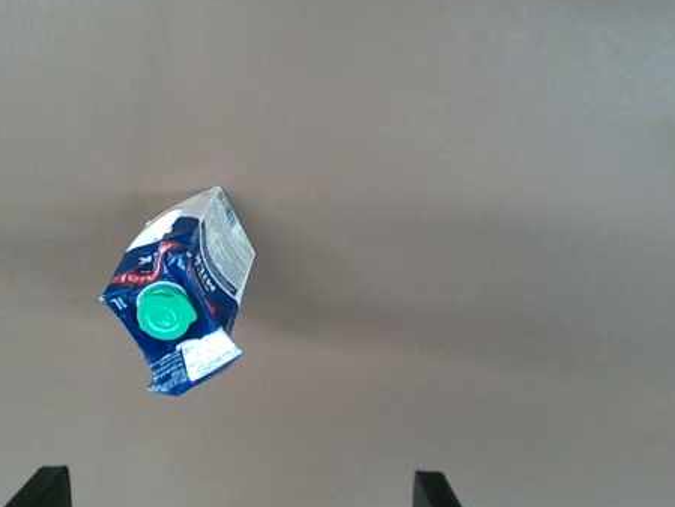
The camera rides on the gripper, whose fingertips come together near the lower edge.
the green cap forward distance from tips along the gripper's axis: 186 millimeters.
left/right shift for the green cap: 58 millimeters to the left.
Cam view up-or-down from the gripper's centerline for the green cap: Up.
